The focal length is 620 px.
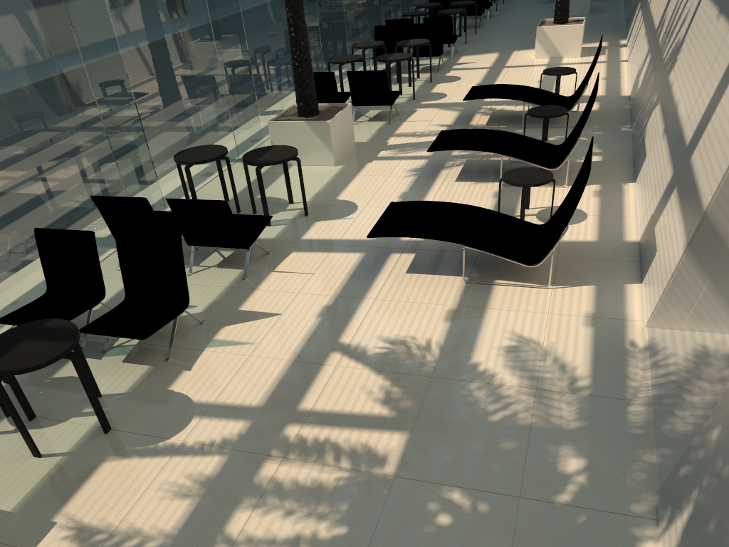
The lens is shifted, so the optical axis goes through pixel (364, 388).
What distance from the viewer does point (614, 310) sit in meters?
5.55

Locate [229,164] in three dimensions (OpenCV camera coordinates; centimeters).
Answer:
(-170, -283, 783)

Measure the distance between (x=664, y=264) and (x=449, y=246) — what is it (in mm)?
2327

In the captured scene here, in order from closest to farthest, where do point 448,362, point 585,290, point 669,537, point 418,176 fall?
1. point 669,537
2. point 448,362
3. point 585,290
4. point 418,176

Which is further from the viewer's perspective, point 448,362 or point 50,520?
point 448,362

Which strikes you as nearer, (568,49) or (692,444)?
(692,444)

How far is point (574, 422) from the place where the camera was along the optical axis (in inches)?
175

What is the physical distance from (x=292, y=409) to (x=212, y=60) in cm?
665

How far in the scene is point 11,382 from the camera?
15.6 ft

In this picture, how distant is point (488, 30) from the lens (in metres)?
17.7

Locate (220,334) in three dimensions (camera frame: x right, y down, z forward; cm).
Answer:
(-135, -51, 581)

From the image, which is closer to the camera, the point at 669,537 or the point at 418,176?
the point at 669,537

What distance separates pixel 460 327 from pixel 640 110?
6.16 m

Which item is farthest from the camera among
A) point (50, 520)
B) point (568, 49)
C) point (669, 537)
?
point (568, 49)

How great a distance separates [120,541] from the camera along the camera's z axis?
3.93m

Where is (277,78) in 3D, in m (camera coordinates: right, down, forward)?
(-1.53, -5.45, 10.91)

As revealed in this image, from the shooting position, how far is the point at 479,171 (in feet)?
28.4

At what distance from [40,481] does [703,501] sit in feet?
13.9

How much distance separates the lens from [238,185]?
357 inches

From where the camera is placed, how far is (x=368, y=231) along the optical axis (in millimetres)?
7365

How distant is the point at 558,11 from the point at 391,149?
7329mm

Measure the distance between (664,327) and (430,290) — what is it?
2.13 meters

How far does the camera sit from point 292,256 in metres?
7.02
